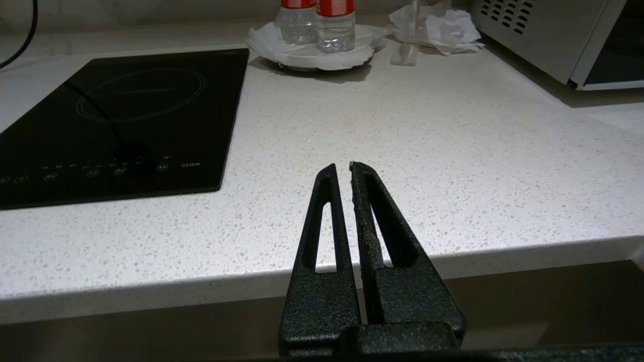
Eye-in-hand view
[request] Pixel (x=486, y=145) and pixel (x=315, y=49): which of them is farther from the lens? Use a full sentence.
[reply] In this photo, of pixel (x=486, y=145) and pixel (x=315, y=49), the more distant one is pixel (x=315, y=49).
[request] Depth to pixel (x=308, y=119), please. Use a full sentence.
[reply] The z-distance from the camera to pixel (x=308, y=119) is 43.9 centimeters.
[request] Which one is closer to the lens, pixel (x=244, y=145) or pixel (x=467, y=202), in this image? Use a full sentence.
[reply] Weighing pixel (x=244, y=145) against pixel (x=467, y=202) for camera distance, the nearer is pixel (x=467, y=202).
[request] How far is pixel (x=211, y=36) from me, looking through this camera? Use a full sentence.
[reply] The estimated depth of pixel (x=211, y=36) from the camera is 67.9 centimeters.
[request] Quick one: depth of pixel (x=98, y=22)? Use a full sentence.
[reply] The camera is separated from pixel (x=98, y=22) by 65.5 centimeters.
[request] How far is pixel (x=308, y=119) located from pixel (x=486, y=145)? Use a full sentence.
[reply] The distance separating pixel (x=308, y=119) and pixel (x=486, y=145) is roughly 22.5 centimeters.
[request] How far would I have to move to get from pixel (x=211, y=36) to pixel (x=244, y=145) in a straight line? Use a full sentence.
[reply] From pixel (x=211, y=36) to pixel (x=244, y=145) it is 40.6 centimeters.
